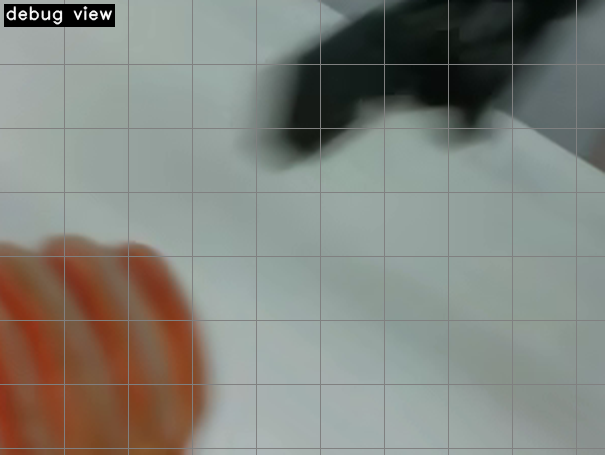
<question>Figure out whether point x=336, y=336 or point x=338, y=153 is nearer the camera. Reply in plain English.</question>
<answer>Should be point x=336, y=336.</answer>
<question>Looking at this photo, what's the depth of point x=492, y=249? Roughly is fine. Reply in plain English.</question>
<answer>Approximately 59 cm.</answer>
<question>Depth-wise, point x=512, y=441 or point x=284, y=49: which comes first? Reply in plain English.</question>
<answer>It looks like point x=512, y=441 is nearer.</answer>
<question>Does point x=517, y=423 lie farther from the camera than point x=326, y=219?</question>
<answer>no</answer>
